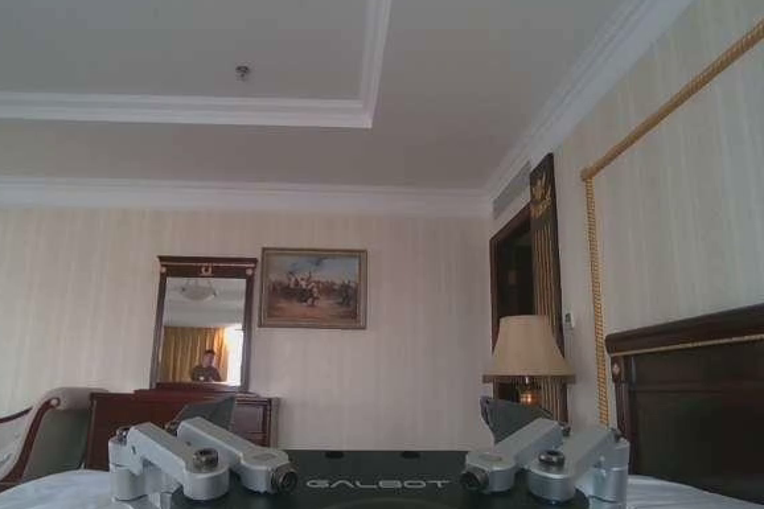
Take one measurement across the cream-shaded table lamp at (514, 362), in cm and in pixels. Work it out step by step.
True span ≈ 38.3 cm
Edges: (483, 378), (555, 343)
Span in pixels = √((555 − 483)² + (378 − 343)²) = 80 px
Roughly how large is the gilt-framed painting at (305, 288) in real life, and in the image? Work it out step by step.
True span ≈ 78.1 cm
Edges: (263, 287), (367, 290)
Span in pixels = √((367 − 263)² + (290 − 287)²) = 104 px
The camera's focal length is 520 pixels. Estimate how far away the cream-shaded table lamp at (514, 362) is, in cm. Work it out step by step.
Depth = focal length × true span / span in pixels = 520 × 38.3 / 80 = 248.9 cm
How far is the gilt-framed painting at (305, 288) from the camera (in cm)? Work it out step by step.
Depth = focal length × true span / span in pixels = 520 × 78.1 / 104 = 390.5 cm
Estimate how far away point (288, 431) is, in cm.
368.7
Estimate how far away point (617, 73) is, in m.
2.198
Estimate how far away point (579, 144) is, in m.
2.534
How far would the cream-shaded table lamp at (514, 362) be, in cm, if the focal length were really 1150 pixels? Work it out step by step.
Depth = focal length × true span / span in pixels = 1150 × 38.3 / 80 = 550.6 cm
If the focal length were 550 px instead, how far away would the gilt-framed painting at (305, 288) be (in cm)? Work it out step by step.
Depth = focal length × true span / span in pixels = 550 × 78.1 / 104 = 413.0 cm
